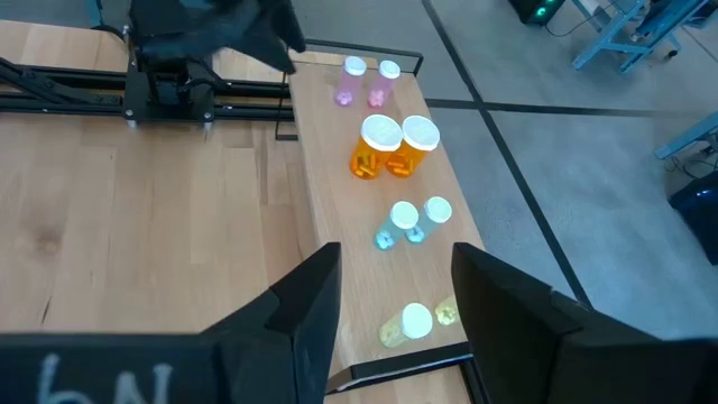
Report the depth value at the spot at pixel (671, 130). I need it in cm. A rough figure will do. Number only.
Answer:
288
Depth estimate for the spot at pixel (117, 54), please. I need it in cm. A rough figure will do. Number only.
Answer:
61
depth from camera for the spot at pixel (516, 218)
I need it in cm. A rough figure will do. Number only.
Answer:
190
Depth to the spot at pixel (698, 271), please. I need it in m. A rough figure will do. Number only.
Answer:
2.09
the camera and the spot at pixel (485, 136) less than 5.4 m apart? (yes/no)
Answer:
Yes
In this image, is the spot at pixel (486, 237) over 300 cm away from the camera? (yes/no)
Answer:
No
